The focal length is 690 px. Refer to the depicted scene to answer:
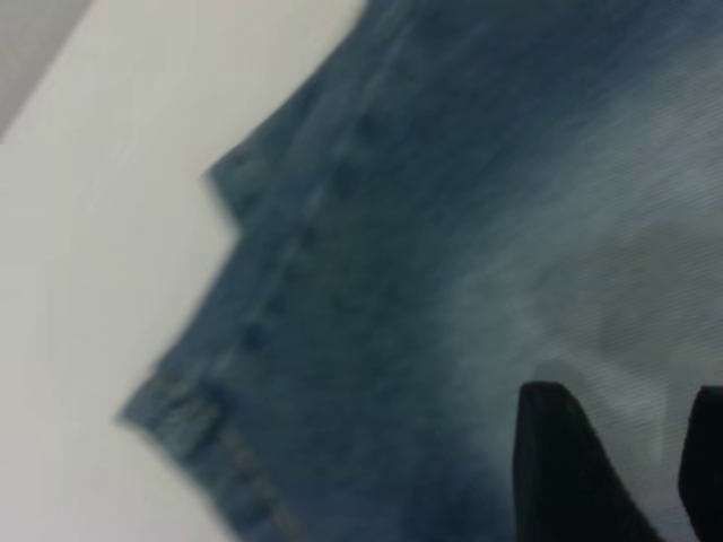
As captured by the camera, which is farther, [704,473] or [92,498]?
[92,498]

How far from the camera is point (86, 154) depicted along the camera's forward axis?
0.799 ft

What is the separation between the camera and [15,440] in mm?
248

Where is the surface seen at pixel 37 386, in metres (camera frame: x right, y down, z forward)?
(-0.116, 0.038, 0.245)

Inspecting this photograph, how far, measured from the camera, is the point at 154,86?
0.773ft

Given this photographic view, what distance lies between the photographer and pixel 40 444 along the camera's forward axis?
0.24m

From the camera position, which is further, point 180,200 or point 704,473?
point 180,200

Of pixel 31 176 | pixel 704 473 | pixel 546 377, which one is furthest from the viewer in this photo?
pixel 31 176

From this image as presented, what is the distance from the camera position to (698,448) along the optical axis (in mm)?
124

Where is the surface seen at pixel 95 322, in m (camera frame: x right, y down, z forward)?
(-0.093, 0.015, 0.238)

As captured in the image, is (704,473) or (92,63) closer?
(704,473)

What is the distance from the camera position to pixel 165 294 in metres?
0.23

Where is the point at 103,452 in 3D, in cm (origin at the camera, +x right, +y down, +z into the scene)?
(-8.9, 5.8, 23.4)

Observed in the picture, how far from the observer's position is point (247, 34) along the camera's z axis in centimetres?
22.5

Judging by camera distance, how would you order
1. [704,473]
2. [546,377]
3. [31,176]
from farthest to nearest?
[31,176] > [546,377] > [704,473]

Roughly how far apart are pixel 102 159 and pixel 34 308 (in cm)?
5.9

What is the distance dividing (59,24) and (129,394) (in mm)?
136

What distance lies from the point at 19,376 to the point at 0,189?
6.9cm

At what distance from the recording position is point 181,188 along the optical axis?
0.741ft

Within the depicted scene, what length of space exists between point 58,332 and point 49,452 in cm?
4.2

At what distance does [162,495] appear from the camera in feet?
0.74

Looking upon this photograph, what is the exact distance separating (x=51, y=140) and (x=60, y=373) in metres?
0.08

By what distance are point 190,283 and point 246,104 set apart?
0.198 ft
